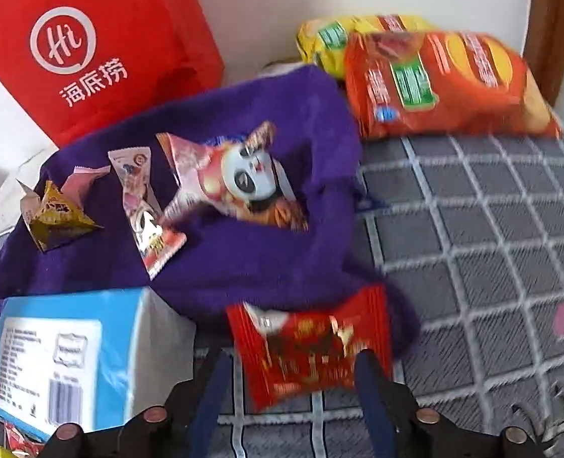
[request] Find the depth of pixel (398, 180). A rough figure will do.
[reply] 202 millimeters
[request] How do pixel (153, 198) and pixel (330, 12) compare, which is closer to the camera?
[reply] pixel (153, 198)
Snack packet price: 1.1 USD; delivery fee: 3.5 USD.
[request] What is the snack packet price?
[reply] 1.1 USD
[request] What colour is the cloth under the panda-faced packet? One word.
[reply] Purple
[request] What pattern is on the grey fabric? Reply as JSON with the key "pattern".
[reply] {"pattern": "checked"}
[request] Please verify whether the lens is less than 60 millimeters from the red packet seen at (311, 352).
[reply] no
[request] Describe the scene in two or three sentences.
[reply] Several snack packets and small wrapped items lie on a purple cloth and a grey fabric with pale lines. A red bag with white lettering stands at the top left, and a blue and white box is at the lower left. Dark gripper fingers reach in from the bottom, close to a shiny red packet.
